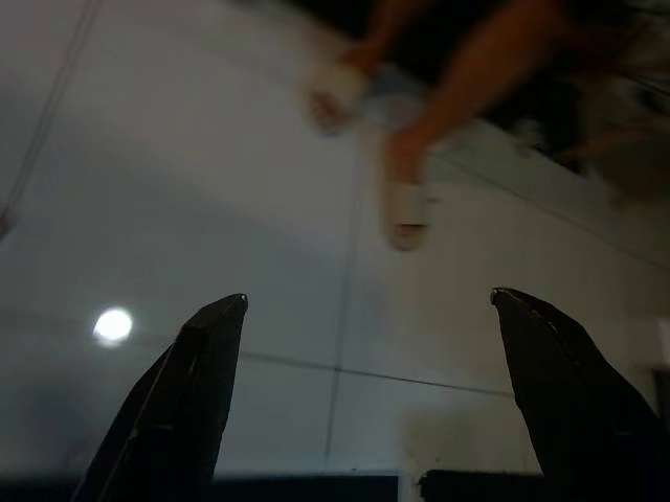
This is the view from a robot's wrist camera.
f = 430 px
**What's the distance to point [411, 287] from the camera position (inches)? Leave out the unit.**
36.4

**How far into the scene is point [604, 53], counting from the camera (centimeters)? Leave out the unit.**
90.8

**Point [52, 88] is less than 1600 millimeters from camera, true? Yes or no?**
yes

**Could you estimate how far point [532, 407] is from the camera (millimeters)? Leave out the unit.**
91

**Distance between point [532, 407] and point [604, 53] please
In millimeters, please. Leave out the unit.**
1075

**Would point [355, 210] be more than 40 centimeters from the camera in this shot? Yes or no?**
yes

